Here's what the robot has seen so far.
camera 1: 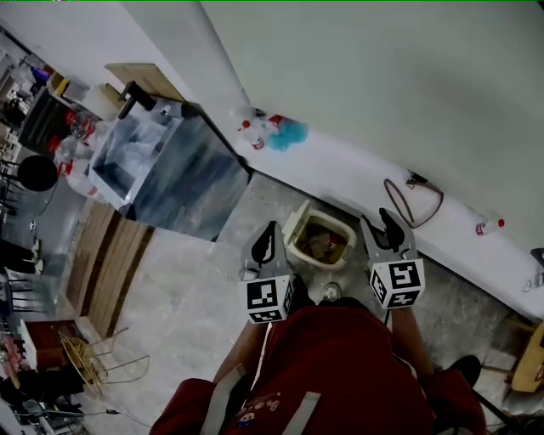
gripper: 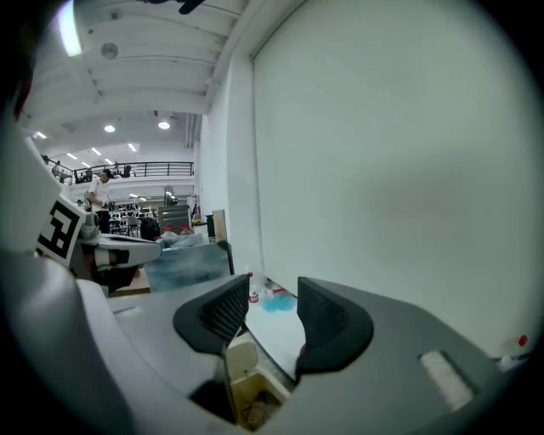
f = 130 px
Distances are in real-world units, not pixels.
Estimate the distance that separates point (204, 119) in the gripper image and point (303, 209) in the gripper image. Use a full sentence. Point (303, 209) in the gripper image lies at a distance from point (204, 119) in the gripper image of about 2848 millimeters.
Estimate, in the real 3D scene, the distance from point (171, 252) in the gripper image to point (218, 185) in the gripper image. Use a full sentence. Measured point to point, point (171, 252) in the gripper image and point (218, 185) in the gripper image are 607 millimeters apart.
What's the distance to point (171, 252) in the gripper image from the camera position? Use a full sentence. The z-distance from the camera to point (171, 252) in the gripper image is 573 millimeters.
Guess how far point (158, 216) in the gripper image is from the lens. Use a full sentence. From the lens, point (158, 216) in the gripper image is about 1548 millimeters away.
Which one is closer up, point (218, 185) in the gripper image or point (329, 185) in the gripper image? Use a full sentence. Of point (218, 185) in the gripper image and point (329, 185) in the gripper image, the camera is closer to point (329, 185) in the gripper image.
